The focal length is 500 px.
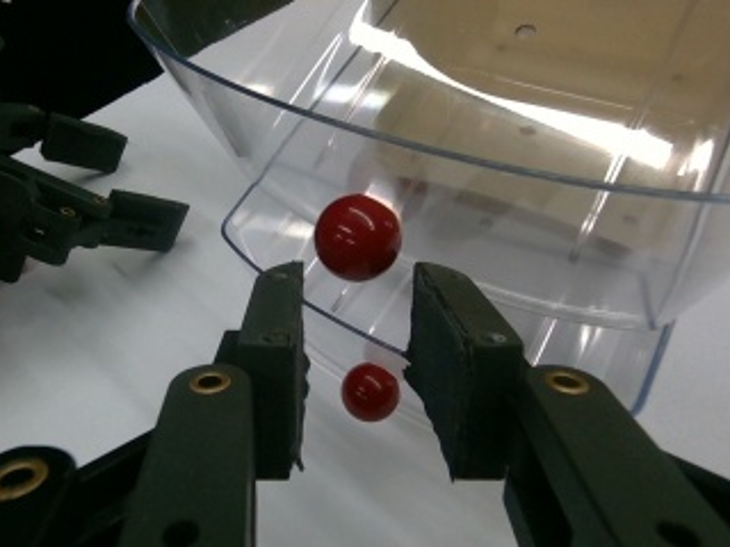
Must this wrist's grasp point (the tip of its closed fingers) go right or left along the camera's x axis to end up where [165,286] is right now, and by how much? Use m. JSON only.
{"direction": "left", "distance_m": 0.088}

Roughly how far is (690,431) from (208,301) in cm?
18.0

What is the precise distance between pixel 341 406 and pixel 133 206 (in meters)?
0.118

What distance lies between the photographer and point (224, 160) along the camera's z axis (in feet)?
0.895

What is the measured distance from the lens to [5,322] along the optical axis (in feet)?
0.673

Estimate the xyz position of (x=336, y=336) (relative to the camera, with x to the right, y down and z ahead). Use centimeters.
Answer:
(-1.2, 2.5, 19.5)

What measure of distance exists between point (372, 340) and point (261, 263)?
0.067 m

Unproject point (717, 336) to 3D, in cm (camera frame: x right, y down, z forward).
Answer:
(12.6, 2.3, 19.0)

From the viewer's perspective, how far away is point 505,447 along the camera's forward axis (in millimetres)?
78

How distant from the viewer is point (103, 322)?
204mm

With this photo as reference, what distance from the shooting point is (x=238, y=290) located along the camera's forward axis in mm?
212

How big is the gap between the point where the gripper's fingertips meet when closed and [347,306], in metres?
0.092

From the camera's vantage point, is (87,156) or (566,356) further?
(87,156)

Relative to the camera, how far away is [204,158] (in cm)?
27.6

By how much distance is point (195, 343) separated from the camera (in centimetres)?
19.6

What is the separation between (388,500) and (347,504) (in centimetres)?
1.3

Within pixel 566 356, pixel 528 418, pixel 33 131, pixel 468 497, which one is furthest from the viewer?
pixel 33 131

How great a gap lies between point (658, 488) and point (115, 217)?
19.7 centimetres

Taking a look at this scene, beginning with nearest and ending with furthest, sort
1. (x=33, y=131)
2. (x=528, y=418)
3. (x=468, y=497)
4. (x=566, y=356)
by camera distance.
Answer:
(x=528, y=418) < (x=468, y=497) < (x=566, y=356) < (x=33, y=131)

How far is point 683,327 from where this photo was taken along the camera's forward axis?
0.193m

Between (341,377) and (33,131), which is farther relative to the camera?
(33,131)

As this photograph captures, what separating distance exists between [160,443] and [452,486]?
0.124 m

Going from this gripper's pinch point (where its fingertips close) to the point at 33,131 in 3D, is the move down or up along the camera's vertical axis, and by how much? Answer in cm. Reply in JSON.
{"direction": "up", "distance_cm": 7.7}

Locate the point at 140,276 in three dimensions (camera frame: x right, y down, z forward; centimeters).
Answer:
(-10.4, 0.2, 21.9)

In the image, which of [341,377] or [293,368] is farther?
[341,377]

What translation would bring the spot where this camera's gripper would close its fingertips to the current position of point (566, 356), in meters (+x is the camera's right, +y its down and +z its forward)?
(0.074, 0.024, 0.073)

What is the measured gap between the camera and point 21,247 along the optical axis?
0.164m
